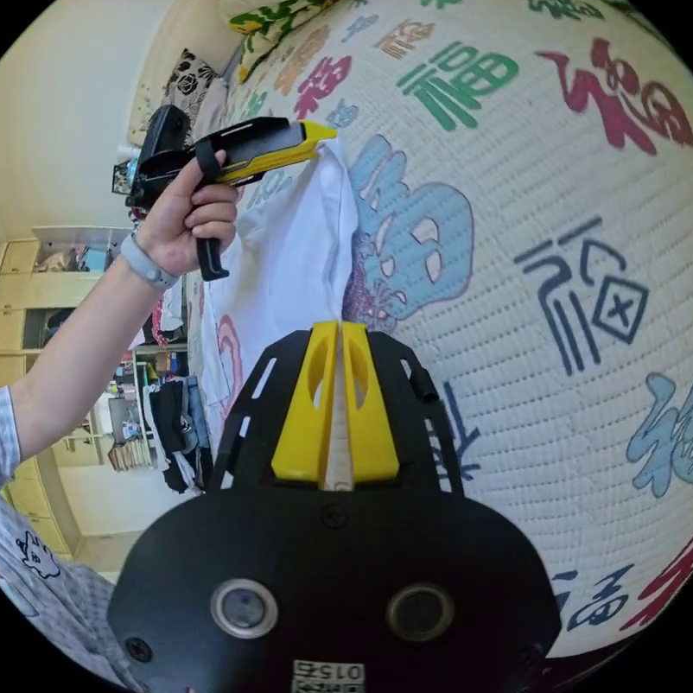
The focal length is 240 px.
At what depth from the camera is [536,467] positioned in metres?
0.104

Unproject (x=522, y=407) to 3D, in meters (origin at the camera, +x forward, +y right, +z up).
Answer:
(0.111, 0.095, -0.034)

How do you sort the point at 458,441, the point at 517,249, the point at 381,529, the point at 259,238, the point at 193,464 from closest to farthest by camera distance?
the point at 381,529 < the point at 517,249 < the point at 458,441 < the point at 259,238 < the point at 193,464

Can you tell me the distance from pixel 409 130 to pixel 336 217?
9.5 cm

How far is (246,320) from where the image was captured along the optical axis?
355 millimetres

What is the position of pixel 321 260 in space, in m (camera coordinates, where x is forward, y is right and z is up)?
(0.209, -0.023, 0.077)

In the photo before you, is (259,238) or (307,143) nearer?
(307,143)

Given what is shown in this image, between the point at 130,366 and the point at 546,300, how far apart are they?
9.444 feet

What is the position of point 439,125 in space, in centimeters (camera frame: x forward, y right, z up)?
(12.2, 6.8, 15.5)

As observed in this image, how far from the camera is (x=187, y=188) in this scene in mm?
157

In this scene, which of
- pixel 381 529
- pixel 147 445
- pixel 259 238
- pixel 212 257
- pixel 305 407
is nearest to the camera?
pixel 381 529

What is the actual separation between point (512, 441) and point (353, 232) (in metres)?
0.184

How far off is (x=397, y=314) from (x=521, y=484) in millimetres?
135

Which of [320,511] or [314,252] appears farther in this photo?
[314,252]

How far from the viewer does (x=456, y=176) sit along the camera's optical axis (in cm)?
12.3

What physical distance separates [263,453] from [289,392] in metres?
0.023

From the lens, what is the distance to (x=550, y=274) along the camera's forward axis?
96 millimetres

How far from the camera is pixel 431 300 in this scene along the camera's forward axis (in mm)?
145

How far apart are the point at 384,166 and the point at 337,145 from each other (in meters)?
0.076

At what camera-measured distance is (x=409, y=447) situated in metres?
0.066

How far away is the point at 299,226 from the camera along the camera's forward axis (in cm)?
23.4

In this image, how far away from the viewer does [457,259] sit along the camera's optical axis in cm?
13.1
